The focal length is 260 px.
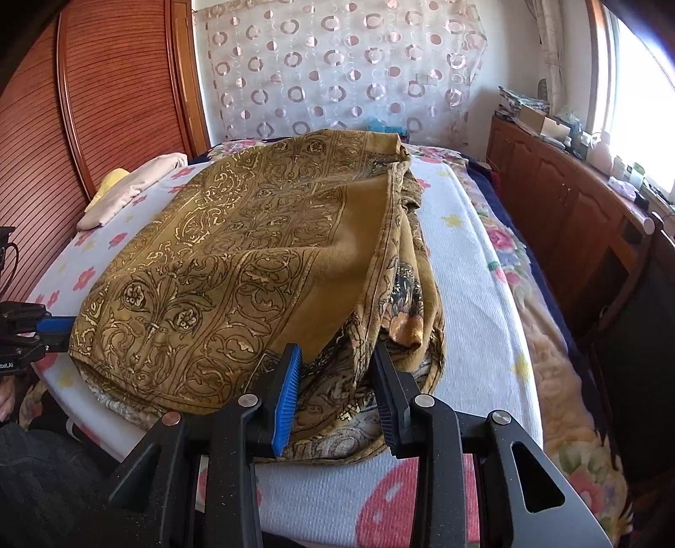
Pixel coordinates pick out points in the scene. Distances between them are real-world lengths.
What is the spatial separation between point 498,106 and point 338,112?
126.0 cm

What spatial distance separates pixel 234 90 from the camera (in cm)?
159.1

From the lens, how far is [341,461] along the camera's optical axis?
9.6 cm

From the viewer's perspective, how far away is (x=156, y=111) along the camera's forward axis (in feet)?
2.79

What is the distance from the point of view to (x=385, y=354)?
100 mm

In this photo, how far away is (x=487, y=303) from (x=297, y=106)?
213.5 centimetres

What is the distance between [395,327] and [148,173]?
642 mm

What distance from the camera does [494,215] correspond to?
30.11 inches

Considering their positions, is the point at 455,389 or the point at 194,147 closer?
the point at 455,389

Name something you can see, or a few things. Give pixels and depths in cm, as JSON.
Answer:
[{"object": "folded golden patterned cloth", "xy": [236, 270], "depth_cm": 14.2}]

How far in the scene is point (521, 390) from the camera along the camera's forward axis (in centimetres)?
11.4

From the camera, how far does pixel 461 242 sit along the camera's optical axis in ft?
0.69

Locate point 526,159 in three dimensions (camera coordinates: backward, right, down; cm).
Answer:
(-107.6, 110.1, -73.4)

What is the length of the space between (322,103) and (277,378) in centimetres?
213.0

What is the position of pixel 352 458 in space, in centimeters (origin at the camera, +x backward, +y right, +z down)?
(-9.6, 0.7, 7.5)

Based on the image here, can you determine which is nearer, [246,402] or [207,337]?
[246,402]

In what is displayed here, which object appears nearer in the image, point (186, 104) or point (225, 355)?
point (225, 355)

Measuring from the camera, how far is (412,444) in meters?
0.06
